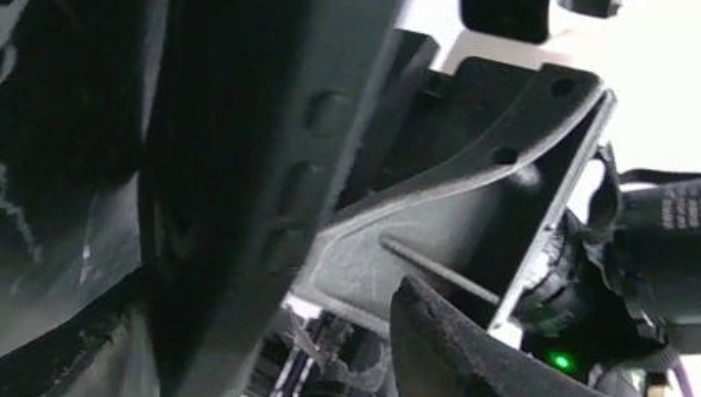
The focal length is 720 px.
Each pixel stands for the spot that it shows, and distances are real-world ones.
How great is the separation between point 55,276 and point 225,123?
8.7cm

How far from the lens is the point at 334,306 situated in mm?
194

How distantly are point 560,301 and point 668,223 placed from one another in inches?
2.04

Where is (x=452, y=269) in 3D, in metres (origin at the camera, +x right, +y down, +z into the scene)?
(0.030, 0.022, 0.221)

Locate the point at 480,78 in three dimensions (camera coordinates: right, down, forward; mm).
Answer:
(46, -42, 260)

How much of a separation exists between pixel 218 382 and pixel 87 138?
5.8 cm

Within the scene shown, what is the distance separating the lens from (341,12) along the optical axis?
0.291ft

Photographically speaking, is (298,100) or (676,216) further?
(676,216)

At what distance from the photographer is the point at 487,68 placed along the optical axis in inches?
10.25

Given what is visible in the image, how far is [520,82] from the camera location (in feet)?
0.815

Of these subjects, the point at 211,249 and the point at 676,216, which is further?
the point at 676,216

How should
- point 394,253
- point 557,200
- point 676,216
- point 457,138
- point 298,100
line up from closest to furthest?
1. point 298,100
2. point 394,253
3. point 557,200
4. point 457,138
5. point 676,216

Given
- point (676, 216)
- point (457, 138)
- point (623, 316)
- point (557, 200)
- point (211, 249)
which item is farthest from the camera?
point (623, 316)

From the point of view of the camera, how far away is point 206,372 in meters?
0.139

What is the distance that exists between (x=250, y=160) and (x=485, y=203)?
136 millimetres

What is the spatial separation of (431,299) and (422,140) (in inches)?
5.56

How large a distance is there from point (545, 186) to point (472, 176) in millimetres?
33

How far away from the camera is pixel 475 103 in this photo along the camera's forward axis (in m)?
0.255

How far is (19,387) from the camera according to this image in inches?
3.22

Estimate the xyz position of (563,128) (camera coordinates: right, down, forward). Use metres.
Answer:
(0.063, -0.021, 0.222)

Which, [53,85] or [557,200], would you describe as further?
[557,200]

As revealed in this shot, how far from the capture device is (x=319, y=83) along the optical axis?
0.096m

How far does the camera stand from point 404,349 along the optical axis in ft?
0.428
